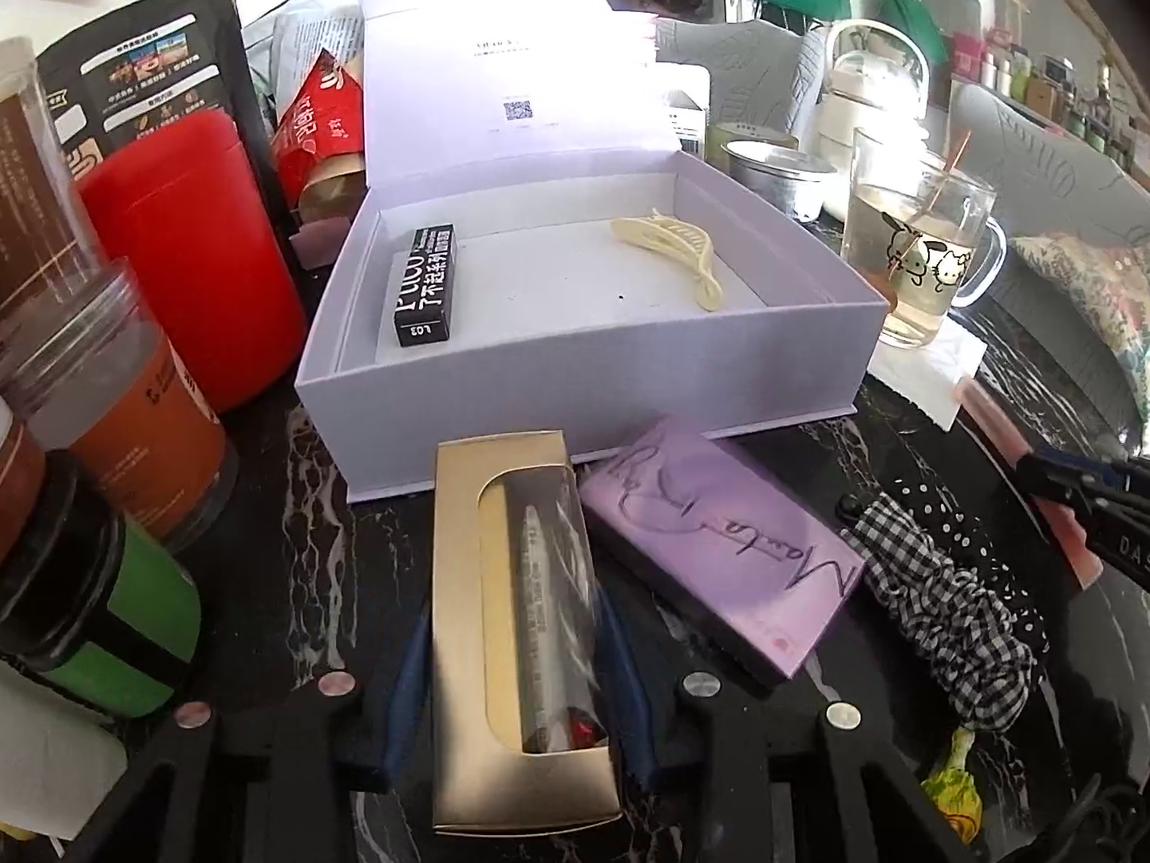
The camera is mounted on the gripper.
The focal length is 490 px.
Q1. teleop here, will the gold box near (513, 580) fit between the pads at 0.07 m open? Write 1 for yes and 0 for no.
A1. 1

Q2. Compute the norm of the vector from the white box near (579, 332) to the purple box near (748, 566).
A2. They're about 0.086 m apart.

Q3. the depth at the white box near (579, 332)?
A3. Maybe 0.141 m.

